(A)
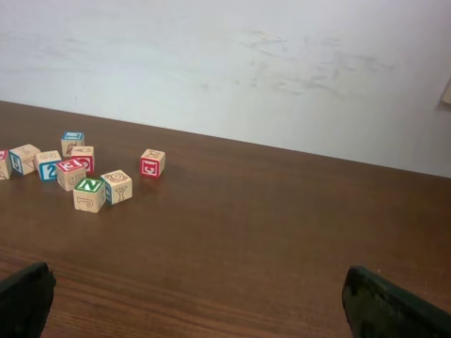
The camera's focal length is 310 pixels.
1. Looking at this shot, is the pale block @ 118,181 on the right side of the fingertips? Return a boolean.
False
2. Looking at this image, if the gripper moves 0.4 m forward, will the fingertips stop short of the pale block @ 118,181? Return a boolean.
False
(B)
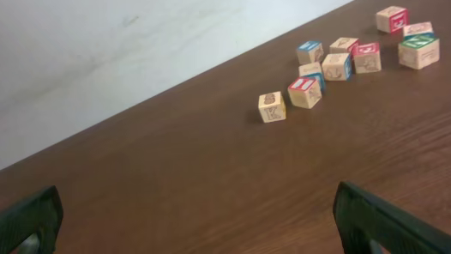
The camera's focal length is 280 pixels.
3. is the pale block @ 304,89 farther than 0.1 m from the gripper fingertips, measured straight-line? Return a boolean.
True
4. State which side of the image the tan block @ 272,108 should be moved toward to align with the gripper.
Left
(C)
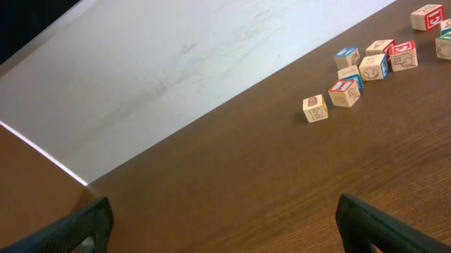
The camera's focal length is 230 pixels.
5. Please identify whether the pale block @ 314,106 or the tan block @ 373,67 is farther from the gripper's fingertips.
The tan block
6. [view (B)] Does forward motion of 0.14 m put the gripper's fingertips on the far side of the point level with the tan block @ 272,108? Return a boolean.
False
